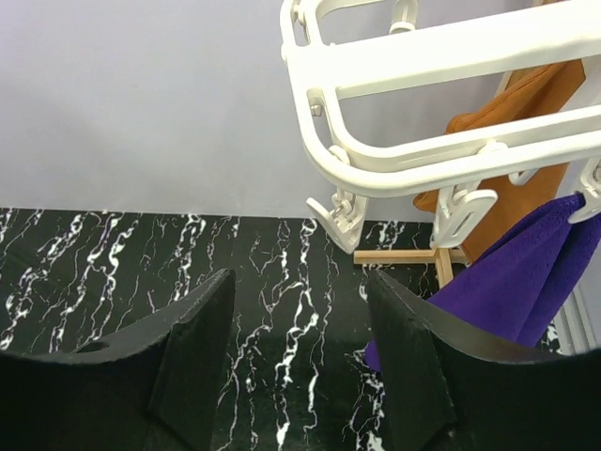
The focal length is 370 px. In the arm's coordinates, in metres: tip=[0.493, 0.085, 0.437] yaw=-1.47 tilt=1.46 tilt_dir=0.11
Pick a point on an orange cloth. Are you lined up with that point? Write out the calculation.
Orange cloth: at (512, 99)
Where the gripper would land if lowered straight down: (332, 414)
Gap right in the image ≈ 0.157 m
Gap up in the image ≈ 0.169 m
Image right, in the arm's axes = (cos(yaw), sin(yaw)) = (cos(-1.47), sin(-1.47)) = (0.101, -0.995)
Image up, in the arm's axes = (-sin(yaw), cos(yaw)) = (0.995, 0.101)
Move = gap right × image right + gap up × image up = 0.157 × (0.101, -0.995) + 0.169 × (0.995, 0.101) = (0.184, -0.139) m
Goal = tip + move = (0.493, 0.085) + (0.184, -0.139) = (0.677, -0.054) m
Distance to move = √(0.184² + (-0.139)²) = 0.231 m
Lined up (within 0.02 m)? 0.231 ≥ 0.02, so no
